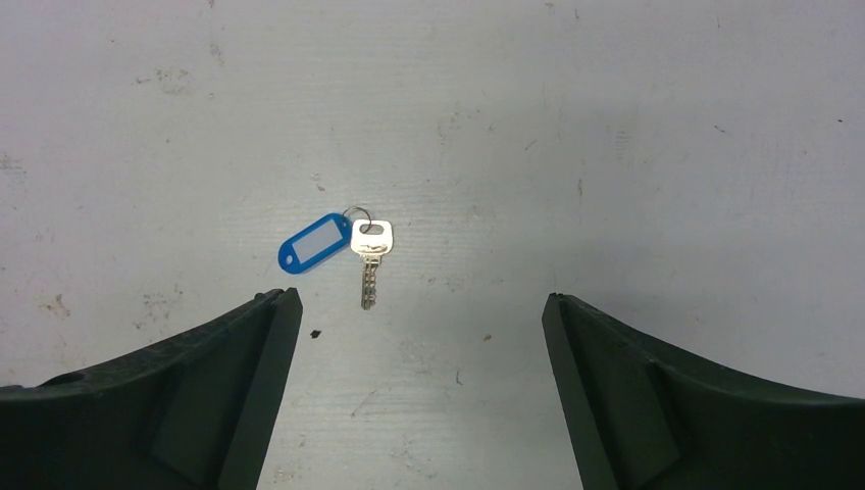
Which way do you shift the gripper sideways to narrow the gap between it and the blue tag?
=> Left
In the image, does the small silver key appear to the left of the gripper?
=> Yes
